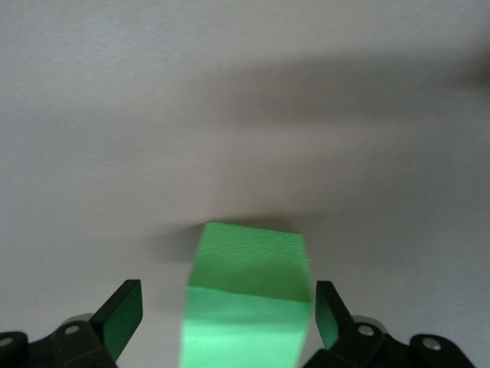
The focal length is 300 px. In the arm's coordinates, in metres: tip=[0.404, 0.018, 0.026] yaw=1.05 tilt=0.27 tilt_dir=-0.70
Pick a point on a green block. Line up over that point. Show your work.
Green block: pixel (246, 303)
Spot straight below the gripper: (228, 299)
Error right in the image ≈ 0.011 m
Error up in the image ≈ 0.020 m
Image right, in the arm's axes = (cos(yaw), sin(yaw)) = (cos(1.05), sin(1.05)) = (0.498, 0.867)
Image up, in the arm's axes = (-sin(yaw), cos(yaw)) = (-0.867, 0.498)
Move = error right × image right + error up × image up = 0.011 × (0.498, 0.867) + 0.020 × (-0.867, 0.498) = (-0.012, 0.019) m
New position = tip + move = (0.404, 0.018) + (-0.012, 0.019) = (0.392, 0.037) m
Distance to move = √((-0.012)² + 0.019²) = 0.022 m
Lined up before moving (within 0.02 m)? 0.022 ≥ 0.02, so no
